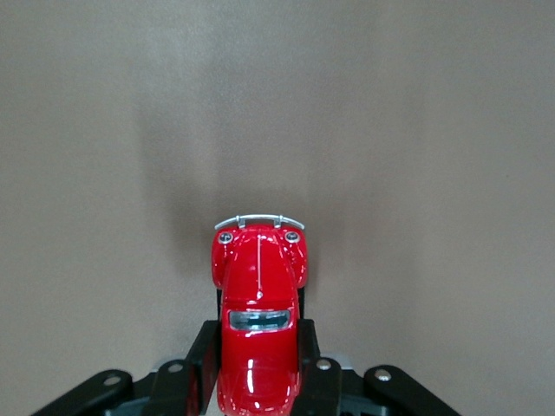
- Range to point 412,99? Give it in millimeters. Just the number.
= 165
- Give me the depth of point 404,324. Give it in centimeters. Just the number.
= 18.3
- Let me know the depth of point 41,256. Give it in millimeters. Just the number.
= 163
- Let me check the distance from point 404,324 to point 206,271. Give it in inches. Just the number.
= 4.3
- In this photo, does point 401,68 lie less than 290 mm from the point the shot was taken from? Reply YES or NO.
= YES
